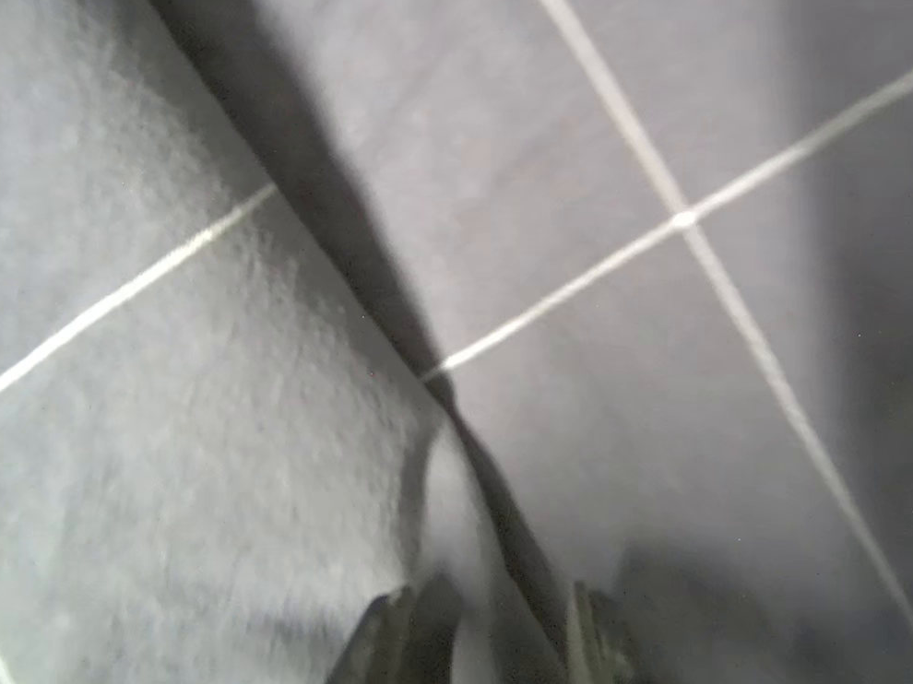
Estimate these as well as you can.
[request] Say whether the pillowcase at pixel <849, 77> is left of the gripper. Write 1 for yes and 0 for no.
[reply] 0
[request] In the hand cam, gripper up or down to aim squarely at the pillowcase at pixel <849, 77>? Tell me briefly.
[reply] Up, in its own frame.
[request] How much more must the gripper move forward for its fingers to be level with the pillowcase at pixel <849, 77>, in centimetres? Round it. Tell me briefly.
[reply] Something like 3cm.
